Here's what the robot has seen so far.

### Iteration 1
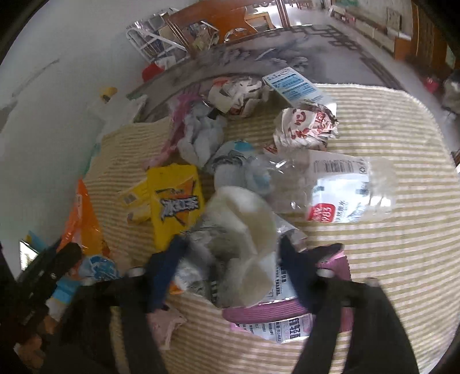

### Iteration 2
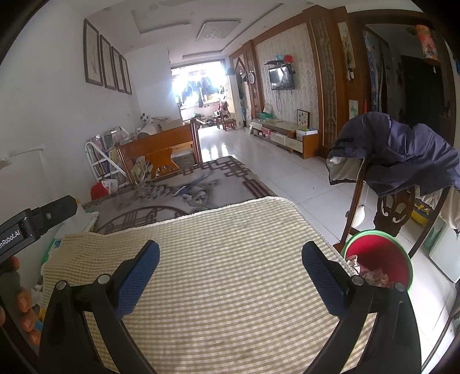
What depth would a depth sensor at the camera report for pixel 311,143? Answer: About 243.1 centimeters
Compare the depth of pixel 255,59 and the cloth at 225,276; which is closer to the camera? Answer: The cloth at 225,276
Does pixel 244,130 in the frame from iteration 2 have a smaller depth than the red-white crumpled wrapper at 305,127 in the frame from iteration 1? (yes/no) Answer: No
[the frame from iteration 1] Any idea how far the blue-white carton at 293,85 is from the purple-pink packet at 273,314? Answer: About 25.2 centimeters
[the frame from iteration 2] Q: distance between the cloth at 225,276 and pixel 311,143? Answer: About 263.3 centimeters
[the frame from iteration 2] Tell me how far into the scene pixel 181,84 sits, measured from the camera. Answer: About 450.2 centimeters
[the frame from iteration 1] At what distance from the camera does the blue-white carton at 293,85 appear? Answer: About 19.4 centimeters
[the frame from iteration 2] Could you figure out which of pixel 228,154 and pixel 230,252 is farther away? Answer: Pixel 228,154
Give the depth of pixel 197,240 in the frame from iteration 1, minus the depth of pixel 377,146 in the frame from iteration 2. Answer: -33.4 centimeters
